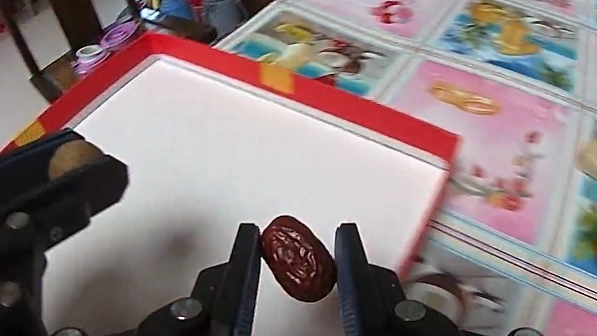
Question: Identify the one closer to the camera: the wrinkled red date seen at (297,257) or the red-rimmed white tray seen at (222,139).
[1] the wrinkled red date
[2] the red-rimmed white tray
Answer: 1

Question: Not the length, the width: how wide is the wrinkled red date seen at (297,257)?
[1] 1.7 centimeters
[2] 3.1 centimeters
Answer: 1

